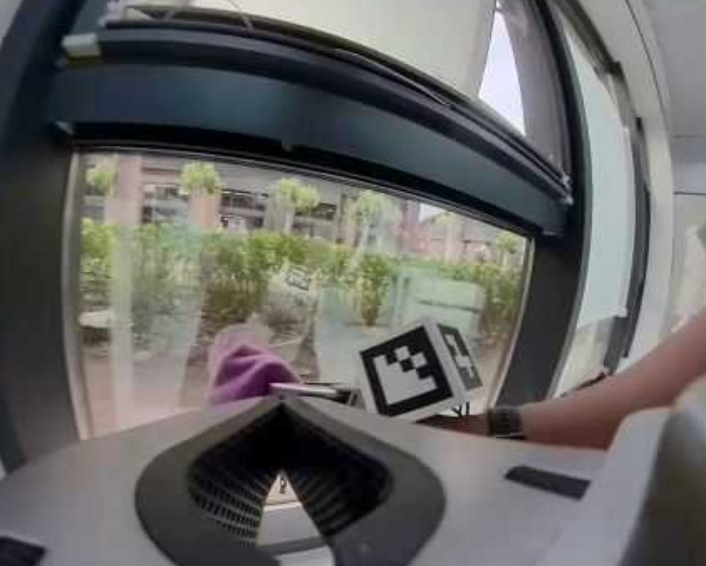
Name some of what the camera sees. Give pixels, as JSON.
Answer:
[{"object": "cloth", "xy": [243, 366]}, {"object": "glass", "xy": [247, 269]}]

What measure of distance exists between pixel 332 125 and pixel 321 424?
24.4 cm

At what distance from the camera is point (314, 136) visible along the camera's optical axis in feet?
0.71

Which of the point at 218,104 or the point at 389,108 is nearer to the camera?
the point at 218,104

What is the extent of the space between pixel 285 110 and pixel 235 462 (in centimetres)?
25.4

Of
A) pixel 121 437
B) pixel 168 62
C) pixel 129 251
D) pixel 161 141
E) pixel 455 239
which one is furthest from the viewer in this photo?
pixel 455 239

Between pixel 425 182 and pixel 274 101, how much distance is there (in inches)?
8.46

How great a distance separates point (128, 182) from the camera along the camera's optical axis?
0.21 m

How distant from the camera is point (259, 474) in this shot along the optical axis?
0.269ft

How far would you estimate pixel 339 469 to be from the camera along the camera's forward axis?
74 millimetres

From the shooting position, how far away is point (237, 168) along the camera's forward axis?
0.26m

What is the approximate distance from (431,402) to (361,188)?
277mm

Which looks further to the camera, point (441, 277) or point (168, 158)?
point (441, 277)

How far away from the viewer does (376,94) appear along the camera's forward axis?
8.98 inches

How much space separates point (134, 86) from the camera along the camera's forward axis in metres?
0.12

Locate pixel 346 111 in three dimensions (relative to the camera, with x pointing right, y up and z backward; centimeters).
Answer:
(0.1, 16.8, -22.4)

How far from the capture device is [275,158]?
25.5cm

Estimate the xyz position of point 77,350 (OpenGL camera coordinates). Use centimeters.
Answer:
(-33.4, -9.1, -19.2)
